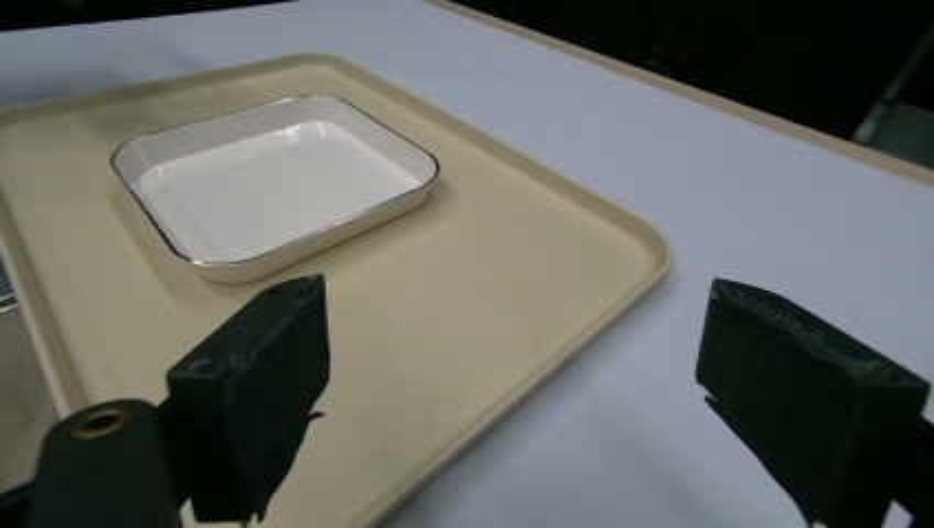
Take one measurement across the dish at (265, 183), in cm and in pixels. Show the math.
Real span ≈ 16.4 cm
Edges: (149, 221), (421, 147)
Span in the image = √((421 - 149)² + (221 - 147)²) = 282 px
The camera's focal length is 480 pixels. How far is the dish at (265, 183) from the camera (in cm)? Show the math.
Depth = focal length · real span / span in the image = 480 · 16.4 / 282 = 27.9 cm
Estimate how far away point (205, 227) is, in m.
0.263
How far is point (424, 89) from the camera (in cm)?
43.0
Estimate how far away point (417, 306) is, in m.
0.229
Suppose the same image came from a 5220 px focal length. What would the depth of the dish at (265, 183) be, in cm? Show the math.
Depth = focal length · real span / span in the image = 5220 · 16.4 / 282 = 303.6 cm
